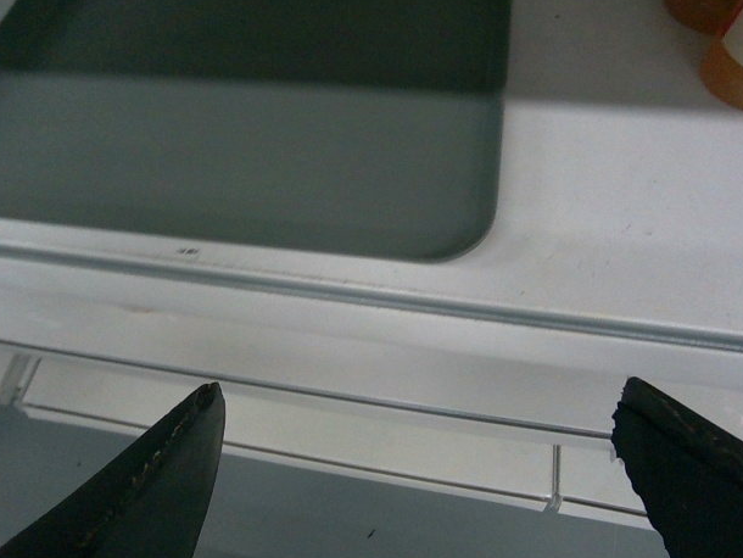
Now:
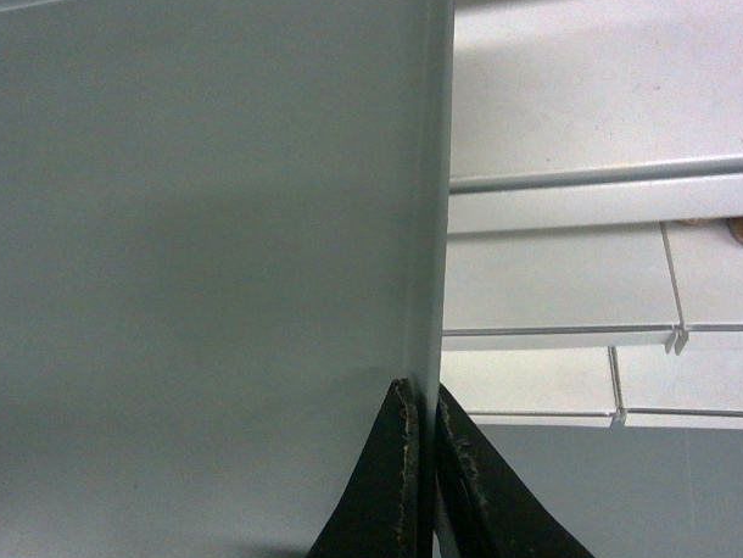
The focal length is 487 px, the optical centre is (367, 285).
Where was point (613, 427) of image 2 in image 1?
[547, 511]
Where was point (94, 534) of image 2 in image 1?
out of view
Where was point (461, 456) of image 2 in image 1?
on the gripper
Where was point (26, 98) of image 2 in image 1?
out of view
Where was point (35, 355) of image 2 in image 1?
out of view
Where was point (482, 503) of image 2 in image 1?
on the gripper
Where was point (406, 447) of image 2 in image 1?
on the gripper
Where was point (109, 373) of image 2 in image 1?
out of view
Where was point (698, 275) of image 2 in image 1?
hidden
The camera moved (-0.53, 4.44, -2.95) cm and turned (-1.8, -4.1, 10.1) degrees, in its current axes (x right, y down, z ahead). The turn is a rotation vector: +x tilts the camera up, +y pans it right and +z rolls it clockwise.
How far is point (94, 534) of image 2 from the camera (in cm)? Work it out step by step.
Match in image 1: out of view, so can't triangulate
Depth by eye ≈ 11.2 cm
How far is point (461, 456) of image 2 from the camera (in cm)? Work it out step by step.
Match in image 1: it moves with the camera, so can't triangulate
Depth by eye ≈ 7.5 cm
